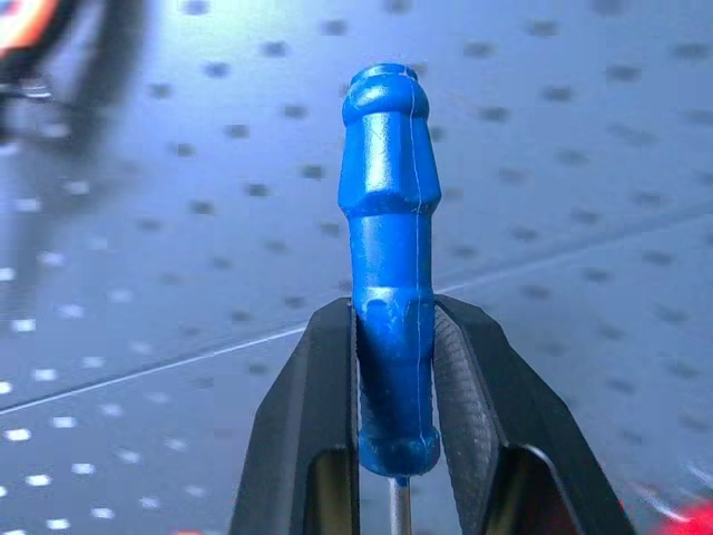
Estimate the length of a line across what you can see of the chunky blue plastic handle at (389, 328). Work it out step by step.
Physical size ≈ 8.7 cm
Edges: (389, 64), (389, 476)
Apparent size = 476 - 64 = 412 px
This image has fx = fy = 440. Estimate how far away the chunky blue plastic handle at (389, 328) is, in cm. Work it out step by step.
Depth = focal length · physical size / apparent size = 440 · 8.7 / 412 = 9.3 cm
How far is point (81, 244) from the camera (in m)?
0.190
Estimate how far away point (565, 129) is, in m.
0.161
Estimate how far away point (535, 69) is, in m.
0.159
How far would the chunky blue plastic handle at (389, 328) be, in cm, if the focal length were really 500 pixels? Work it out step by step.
Depth = focal length · physical size / apparent size = 500 · 8.7 / 412 = 10.6 cm
